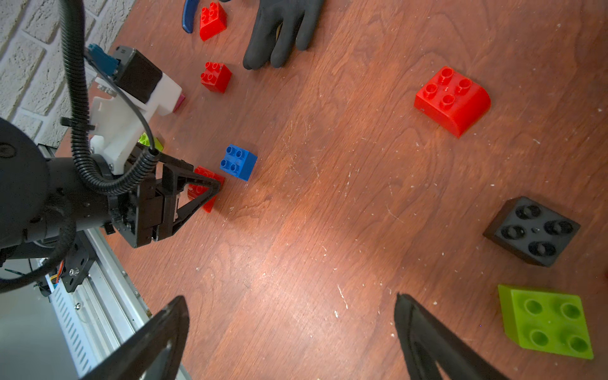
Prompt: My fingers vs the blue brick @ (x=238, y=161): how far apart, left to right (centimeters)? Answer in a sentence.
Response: The lateral offset of the blue brick @ (x=238, y=161) from the gripper fingertips is 6.6 centimeters to the left.

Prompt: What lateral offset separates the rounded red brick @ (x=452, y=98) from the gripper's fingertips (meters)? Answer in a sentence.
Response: The lateral shift required before the jaws line up with the rounded red brick @ (x=452, y=98) is 0.128 meters to the right.

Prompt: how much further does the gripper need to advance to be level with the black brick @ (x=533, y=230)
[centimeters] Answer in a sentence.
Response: In the pointing direction, the distance still to close between the jaws and the black brick @ (x=533, y=230) is 5.2 centimeters.

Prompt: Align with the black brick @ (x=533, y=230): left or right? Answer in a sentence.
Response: From the hand's current position, the black brick @ (x=533, y=230) is to the right.

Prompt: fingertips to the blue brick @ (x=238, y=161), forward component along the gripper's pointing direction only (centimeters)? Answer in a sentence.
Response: Along the tool axis, the blue brick @ (x=238, y=161) sits beyond the tool tip by 17.1 centimeters.

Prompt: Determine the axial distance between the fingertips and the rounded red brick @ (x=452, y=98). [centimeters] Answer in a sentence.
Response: Moving straight along its axis, the tool tip reaches the level of the rounded red brick @ (x=452, y=98) after 12.3 centimeters.

